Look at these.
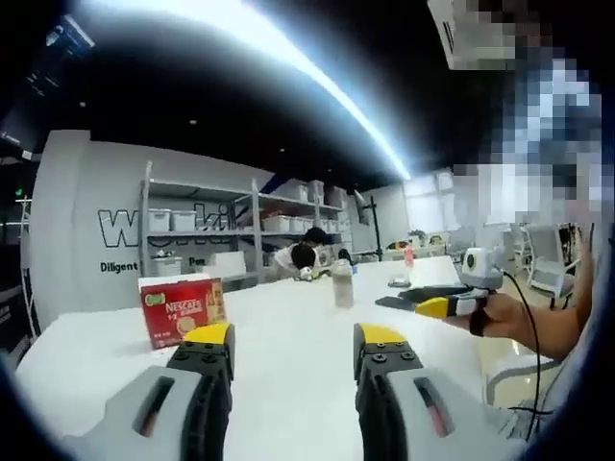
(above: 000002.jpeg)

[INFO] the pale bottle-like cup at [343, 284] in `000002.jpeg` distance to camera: 0.7 metres
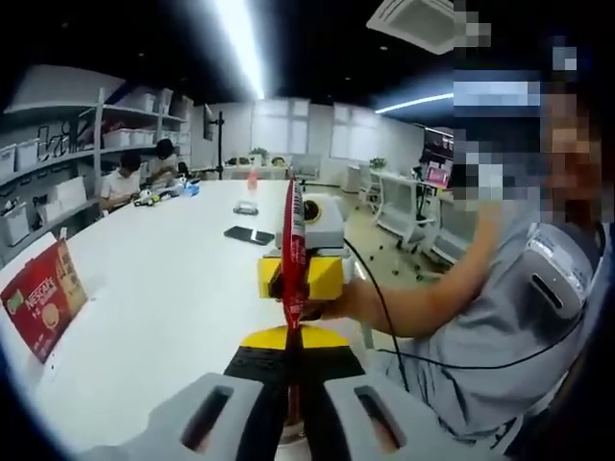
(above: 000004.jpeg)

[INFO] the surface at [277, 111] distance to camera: 4.5 metres
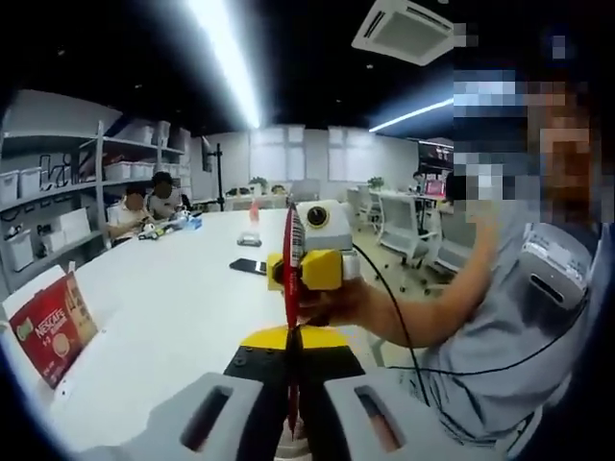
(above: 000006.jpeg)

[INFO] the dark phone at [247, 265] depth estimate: 0.7 metres
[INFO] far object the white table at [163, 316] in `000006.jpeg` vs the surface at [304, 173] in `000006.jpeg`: the surface at [304, 173] in `000006.jpeg`
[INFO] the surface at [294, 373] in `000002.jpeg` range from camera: 0.3 metres
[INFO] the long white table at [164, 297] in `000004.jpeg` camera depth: 0.3 metres
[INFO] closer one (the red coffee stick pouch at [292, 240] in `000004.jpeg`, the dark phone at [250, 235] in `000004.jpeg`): the red coffee stick pouch
